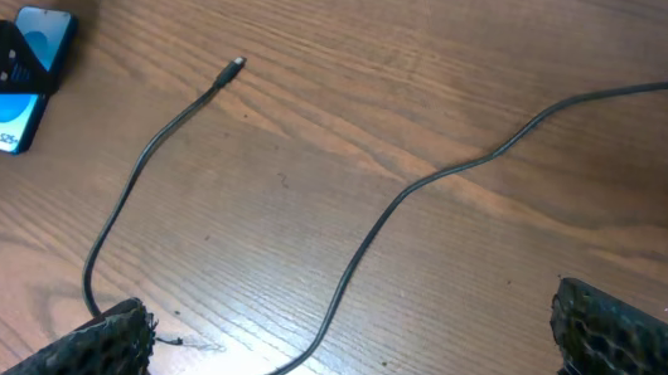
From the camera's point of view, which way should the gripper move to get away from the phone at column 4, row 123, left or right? right
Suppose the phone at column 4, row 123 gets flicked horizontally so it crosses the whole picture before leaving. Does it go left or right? right
